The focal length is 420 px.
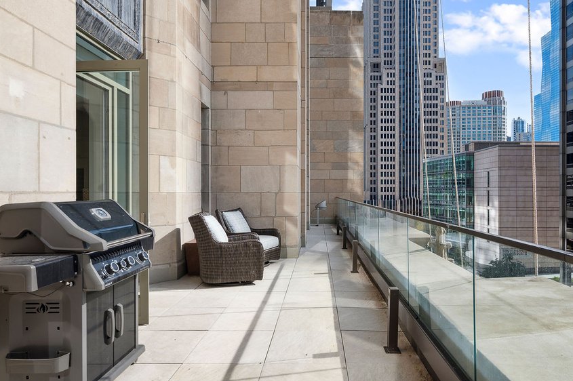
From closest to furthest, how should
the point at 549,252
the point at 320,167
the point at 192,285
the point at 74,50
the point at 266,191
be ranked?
the point at 549,252
the point at 74,50
the point at 192,285
the point at 266,191
the point at 320,167

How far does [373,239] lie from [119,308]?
296 centimetres

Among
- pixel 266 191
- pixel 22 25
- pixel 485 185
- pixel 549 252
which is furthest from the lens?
pixel 485 185

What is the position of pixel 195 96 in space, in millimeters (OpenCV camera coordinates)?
(-1221, -1277, 5865)

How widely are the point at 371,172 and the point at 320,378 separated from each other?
146ft

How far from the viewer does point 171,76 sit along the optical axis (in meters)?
4.97

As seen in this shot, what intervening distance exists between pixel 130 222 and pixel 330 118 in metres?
10.7

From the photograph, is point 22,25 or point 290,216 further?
point 290,216

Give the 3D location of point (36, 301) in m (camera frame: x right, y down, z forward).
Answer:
(-1.21, 0.54, 2.12)

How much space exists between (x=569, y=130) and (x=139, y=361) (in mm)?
52023

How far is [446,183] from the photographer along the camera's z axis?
3926 centimetres

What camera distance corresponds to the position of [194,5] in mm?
5944

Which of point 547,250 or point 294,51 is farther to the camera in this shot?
point 294,51

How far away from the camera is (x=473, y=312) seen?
5.65 ft

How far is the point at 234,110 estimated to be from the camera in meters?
6.66

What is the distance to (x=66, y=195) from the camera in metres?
2.90

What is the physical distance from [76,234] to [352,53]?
12.2 metres

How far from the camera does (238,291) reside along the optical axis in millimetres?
4623

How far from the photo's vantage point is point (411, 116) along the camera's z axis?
38.4 metres

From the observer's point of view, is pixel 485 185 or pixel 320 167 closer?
pixel 320 167

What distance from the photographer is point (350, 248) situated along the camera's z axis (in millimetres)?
7647

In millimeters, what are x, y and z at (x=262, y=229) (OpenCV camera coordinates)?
(-353, 594, 6361)

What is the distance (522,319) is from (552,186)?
2195 inches
